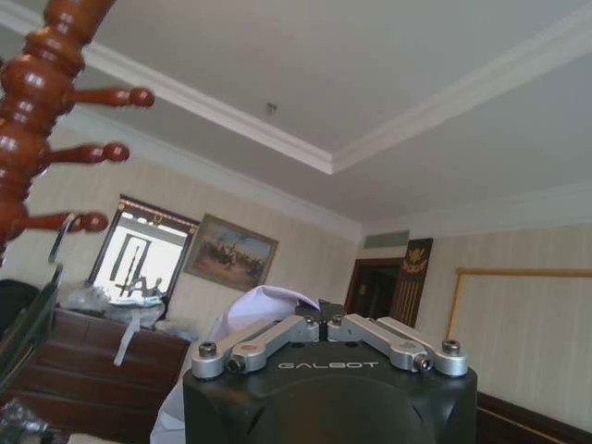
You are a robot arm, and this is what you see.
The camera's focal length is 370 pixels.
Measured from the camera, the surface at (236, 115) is 9.0 ft away.
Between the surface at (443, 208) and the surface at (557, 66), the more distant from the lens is the surface at (443, 208).
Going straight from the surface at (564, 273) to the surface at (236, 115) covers 7.8 ft.
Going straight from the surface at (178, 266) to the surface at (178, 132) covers 4.0 ft.
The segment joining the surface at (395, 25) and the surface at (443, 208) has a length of 6.2 ft.
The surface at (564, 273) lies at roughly 6.8 ft from the camera.
